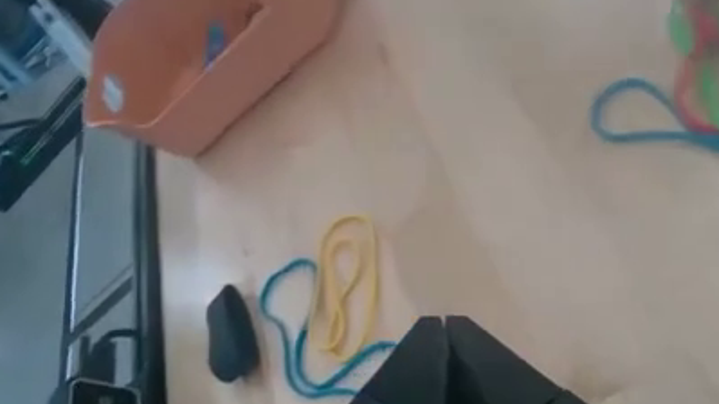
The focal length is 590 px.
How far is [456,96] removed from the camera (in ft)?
1.046

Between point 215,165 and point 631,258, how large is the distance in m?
0.329

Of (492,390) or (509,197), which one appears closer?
(492,390)

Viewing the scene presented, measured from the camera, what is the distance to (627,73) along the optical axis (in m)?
0.255

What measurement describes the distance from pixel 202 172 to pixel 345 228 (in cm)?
18.3

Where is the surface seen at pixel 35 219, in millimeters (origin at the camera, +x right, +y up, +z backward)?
(-1796, -102, -3339)

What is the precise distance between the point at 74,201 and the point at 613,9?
3.219 metres

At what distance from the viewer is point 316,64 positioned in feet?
1.398

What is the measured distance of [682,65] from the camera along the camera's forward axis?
0.239 meters

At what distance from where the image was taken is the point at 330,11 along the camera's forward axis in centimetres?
41.9

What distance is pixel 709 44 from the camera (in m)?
0.235

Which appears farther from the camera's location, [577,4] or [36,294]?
[36,294]

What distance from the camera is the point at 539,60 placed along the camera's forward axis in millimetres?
291

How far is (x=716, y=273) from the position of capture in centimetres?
19.6

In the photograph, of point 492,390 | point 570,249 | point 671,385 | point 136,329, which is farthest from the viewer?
point 136,329

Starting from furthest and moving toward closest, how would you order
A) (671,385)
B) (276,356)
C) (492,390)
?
1. (276,356)
2. (671,385)
3. (492,390)

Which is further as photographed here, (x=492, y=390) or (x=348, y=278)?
(x=348, y=278)

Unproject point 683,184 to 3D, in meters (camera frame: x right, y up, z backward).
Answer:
(0.124, 0.007, -0.217)

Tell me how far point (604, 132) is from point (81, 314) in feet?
8.617

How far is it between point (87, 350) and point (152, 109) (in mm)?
214

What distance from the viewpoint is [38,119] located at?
0.754 metres

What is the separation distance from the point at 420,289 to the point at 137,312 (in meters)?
0.255

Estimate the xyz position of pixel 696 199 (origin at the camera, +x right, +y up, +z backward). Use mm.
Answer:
(126, 1, -211)
